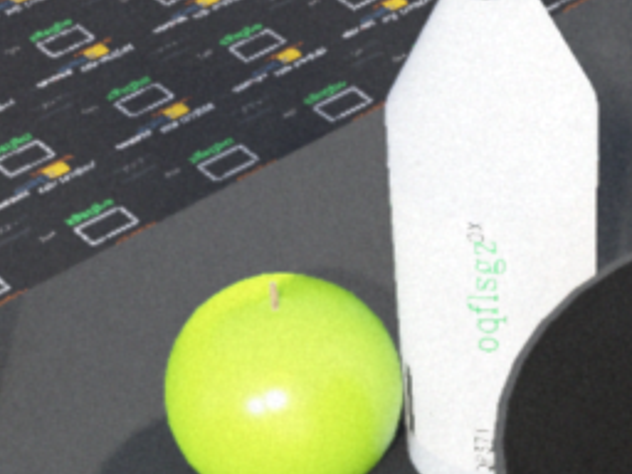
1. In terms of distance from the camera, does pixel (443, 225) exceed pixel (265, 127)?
No.
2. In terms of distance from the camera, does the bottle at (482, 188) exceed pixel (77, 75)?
No.
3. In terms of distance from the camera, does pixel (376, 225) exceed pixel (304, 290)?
Yes.
